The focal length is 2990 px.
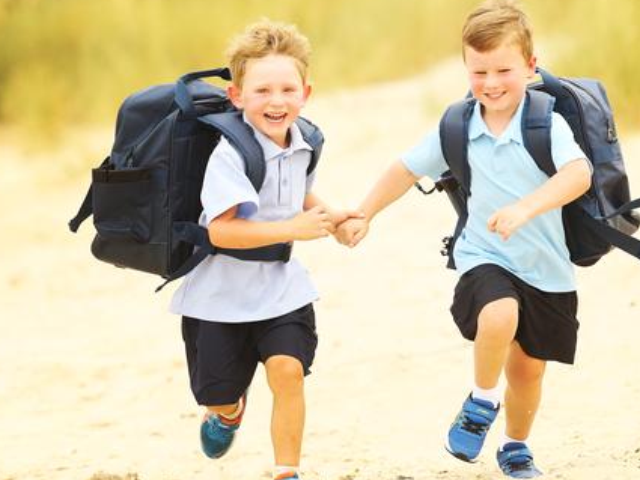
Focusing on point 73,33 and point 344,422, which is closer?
point 344,422

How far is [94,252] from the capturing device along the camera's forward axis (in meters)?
9.08

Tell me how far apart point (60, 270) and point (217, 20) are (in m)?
9.59

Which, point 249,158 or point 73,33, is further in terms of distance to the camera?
point 73,33

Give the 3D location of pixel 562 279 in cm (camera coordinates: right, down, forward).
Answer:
(72, 12, 881)

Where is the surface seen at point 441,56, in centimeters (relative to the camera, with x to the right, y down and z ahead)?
(113, -170, 2759)

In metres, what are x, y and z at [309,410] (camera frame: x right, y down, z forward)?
(-0.04, 0.69, 12.12)

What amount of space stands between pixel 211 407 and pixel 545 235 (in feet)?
3.97

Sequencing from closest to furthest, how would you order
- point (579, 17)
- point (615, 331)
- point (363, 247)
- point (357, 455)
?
1. point (357, 455)
2. point (615, 331)
3. point (363, 247)
4. point (579, 17)

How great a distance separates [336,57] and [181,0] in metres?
4.25

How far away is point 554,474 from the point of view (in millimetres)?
8920

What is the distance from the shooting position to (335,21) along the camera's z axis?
2832 centimetres

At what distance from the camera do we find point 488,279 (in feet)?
28.4

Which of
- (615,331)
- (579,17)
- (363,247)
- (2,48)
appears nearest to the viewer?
(615,331)

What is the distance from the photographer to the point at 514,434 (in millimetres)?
9226

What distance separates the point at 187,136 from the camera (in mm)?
8638

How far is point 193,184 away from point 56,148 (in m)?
19.7

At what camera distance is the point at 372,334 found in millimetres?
13996

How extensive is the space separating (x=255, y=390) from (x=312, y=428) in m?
1.51

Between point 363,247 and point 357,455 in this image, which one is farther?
point 363,247

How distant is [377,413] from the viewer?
11785 mm

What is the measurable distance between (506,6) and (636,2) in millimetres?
12280

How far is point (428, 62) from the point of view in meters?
27.7
